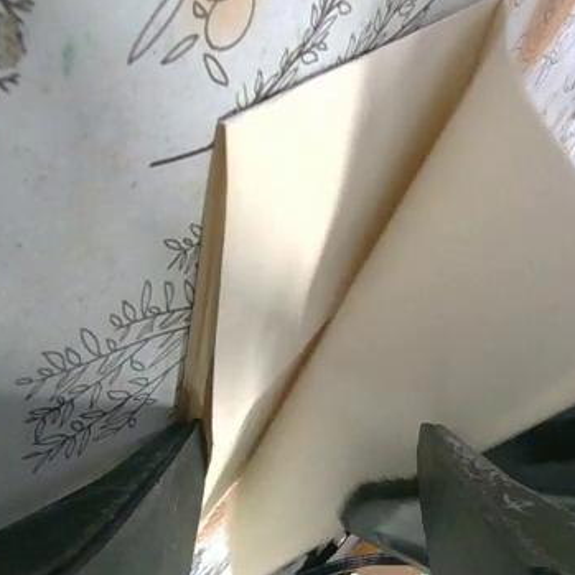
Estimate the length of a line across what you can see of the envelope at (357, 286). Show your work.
True size ≈ 9.5 cm
Opposite edges: (182, 383), (573, 168)
Size in pixels = sqrt((573 - 182)^2 + (383 - 168)^2) = 446 px
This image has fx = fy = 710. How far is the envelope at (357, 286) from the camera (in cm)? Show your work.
Distance = focal length * true size / size in pixels = 710 * 9.5 / 446 = 15.1 cm
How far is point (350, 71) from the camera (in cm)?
11.6
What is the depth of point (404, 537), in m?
0.15
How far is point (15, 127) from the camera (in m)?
0.07
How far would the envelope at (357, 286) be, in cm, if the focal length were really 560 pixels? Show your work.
Distance = focal length * true size / size in pixels = 560 * 9.5 / 446 = 11.9 cm
